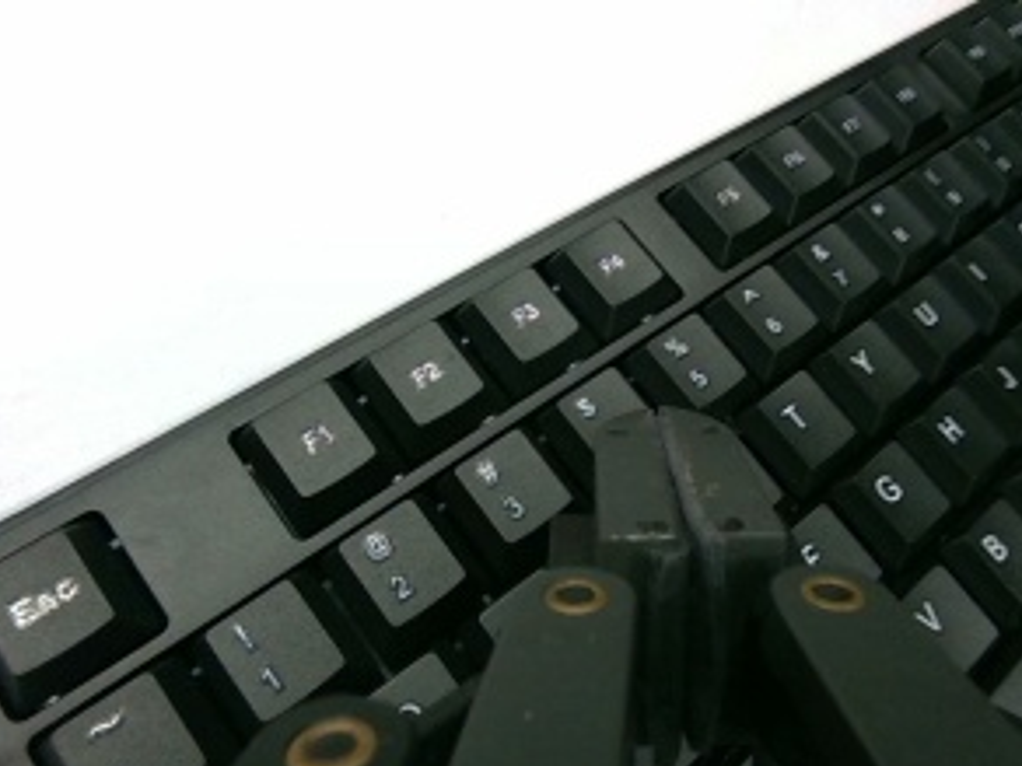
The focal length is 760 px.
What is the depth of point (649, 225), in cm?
14.0
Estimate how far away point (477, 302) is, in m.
0.121
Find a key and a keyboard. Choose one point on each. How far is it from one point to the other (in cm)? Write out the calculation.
Key: at (57, 610), depth ~ 9.3 cm
Keyboard: at (974, 278), depth ~ 14.8 cm
Gap across the image ~ 15.0 cm
Depth gap = 14.8 - 9.3 = 5.5 cm
Total distance = sqrt(gap across the image**2 + depth gap**2) = sqrt(15.0**2 + 5.5**2) = 16.0 cm
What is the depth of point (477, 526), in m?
0.110
